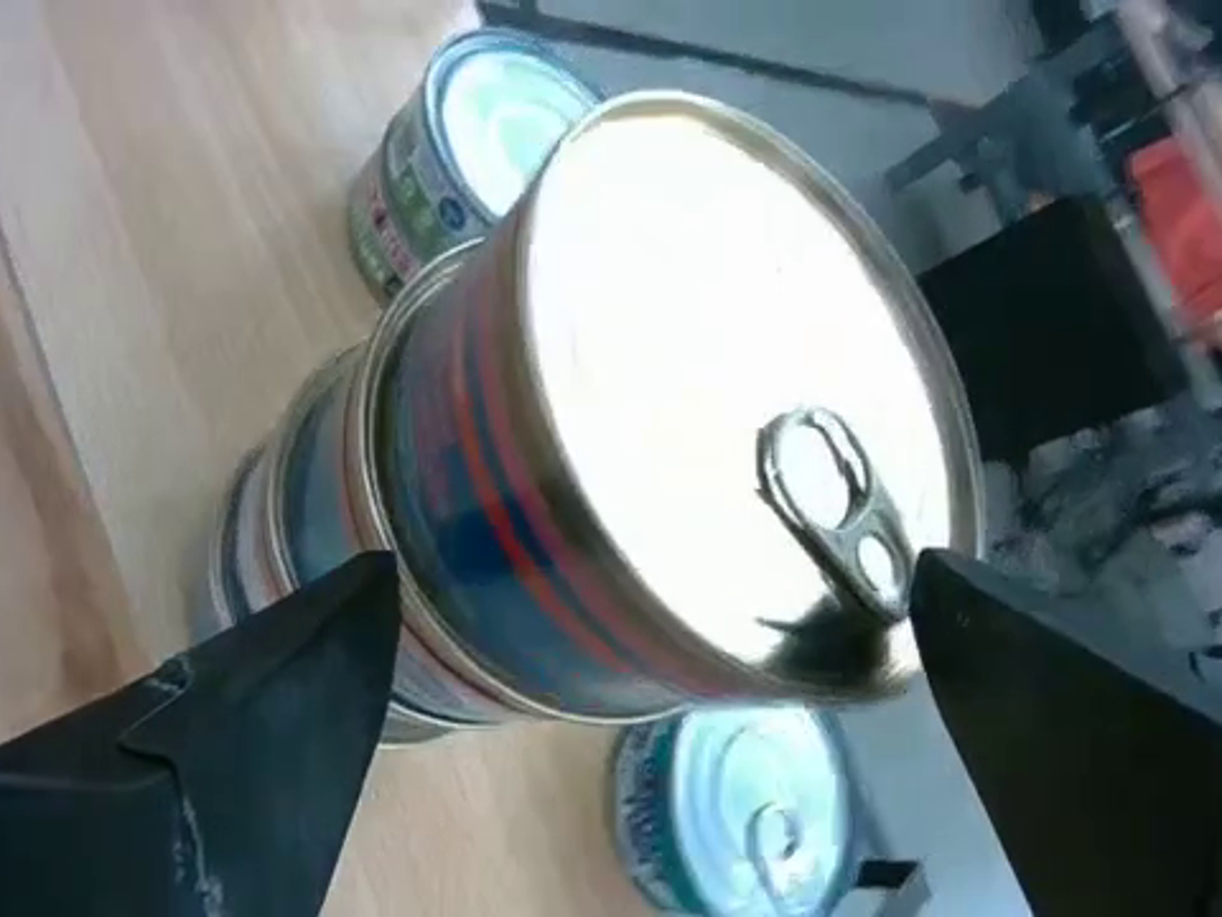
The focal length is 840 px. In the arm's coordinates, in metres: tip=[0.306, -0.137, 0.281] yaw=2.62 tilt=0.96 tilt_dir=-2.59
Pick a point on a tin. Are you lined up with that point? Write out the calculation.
Tin: pixel (670, 390)
Spot straight below the gripper: (676, 598)
Gap right in the image ≈ -0.010 m
Gap up in the image ≈ 0.022 m
Image right, in the arm's axes = (cos(yaw), sin(yaw)) = (cos(2.62), sin(2.62)) = (-0.867, 0.498)
Image up, in the arm's axes = (-sin(yaw), cos(yaw)) = (-0.498, -0.867)
Move = gap right * image right + gap up * image up = -0.010 * (-0.867, 0.498) + 0.022 * (-0.498, -0.867) = (-0.002, -0.024) m
Target = tip + move = (0.306, -0.137) + (-0.002, -0.024) = (0.304, -0.161) m
Distance to move = sqrt((-0.002)^2 + (-0.024)^2) = 0.024 m
Lined up (within 0.02 m)? 0.024 >= 0.02, so no
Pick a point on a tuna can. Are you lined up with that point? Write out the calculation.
Tuna can: pixel (479, 126)
Spot straight below the gripper: (676, 598)
Gap right in the image ≈ 0.002 m
Gap up in the image ≈ 0.161 m
Image right, in the arm's axes = (cos(yaw), sin(yaw)) = (cos(2.62), sin(2.62)) = (-0.867, 0.498)
Image up, in the arm's axes = (-sin(yaw), cos(yaw)) = (-0.498, -0.867)
Move = gap right * image right + gap up * image up = 0.002 * (-0.867, 0.498) + 0.161 * (-0.498, -0.867) = (-0.082, -0.139) m
Target = tip + move = (0.306, -0.137) + (-0.082, -0.139) = (0.224, -0.276) m
Distance to move = sqrt((-0.082)^2 + (-0.139)^2) = 0.161 m
Lined up (within 0.02 m)? 0.161 >= 0.02, so no
